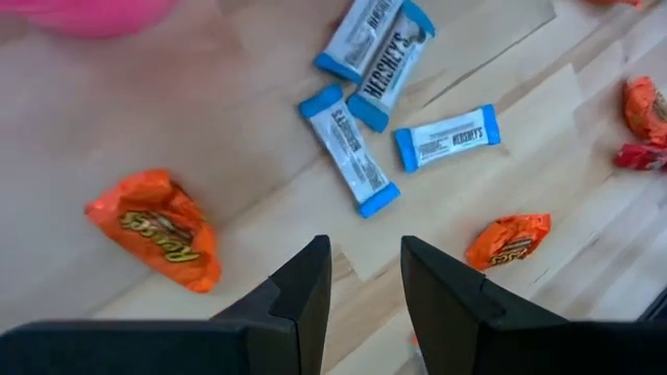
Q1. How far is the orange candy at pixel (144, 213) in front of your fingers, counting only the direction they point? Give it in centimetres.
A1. 7.7

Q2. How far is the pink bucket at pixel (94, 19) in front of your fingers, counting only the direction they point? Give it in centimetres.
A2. 9.6

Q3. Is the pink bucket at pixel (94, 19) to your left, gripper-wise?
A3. yes

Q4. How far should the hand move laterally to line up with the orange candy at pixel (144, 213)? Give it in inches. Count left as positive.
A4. 4.7

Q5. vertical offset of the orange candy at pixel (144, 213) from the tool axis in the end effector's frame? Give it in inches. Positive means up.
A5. -0.8

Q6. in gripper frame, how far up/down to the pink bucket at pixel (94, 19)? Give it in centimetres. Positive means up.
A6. 8.0

